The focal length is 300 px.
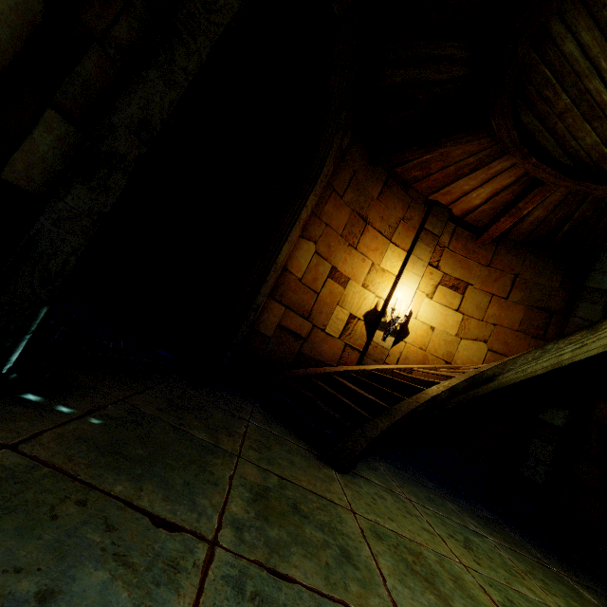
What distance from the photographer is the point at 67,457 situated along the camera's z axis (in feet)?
5.32

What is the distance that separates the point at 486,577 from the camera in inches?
107

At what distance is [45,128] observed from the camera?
1700 mm

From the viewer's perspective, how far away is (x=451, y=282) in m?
7.22

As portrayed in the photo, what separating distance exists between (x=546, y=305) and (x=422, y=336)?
271 cm

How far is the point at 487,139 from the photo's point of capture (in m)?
5.21

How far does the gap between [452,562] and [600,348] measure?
11.5 feet

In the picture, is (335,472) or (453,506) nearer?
(335,472)

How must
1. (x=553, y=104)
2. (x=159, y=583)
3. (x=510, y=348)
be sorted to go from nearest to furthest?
(x=159, y=583), (x=553, y=104), (x=510, y=348)

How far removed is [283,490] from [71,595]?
1637 millimetres

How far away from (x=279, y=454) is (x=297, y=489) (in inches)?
24.2

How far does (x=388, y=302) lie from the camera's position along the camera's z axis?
688 centimetres

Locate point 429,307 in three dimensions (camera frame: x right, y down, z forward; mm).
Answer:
(2949, 100, 7121)

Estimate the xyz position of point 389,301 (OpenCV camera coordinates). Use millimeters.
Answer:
(1943, -54, 6871)

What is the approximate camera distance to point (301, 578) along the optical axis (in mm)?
1597

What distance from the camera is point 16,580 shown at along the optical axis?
0.97 metres

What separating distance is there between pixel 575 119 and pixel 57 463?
21.0ft

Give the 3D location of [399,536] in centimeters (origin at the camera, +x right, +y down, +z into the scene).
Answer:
(85, 204, 266)

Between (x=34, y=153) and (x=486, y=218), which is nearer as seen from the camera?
(x=34, y=153)

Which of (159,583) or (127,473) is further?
(127,473)

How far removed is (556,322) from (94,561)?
8197 millimetres

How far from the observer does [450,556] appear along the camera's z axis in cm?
277

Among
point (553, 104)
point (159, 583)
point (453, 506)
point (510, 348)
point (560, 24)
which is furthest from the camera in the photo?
point (510, 348)
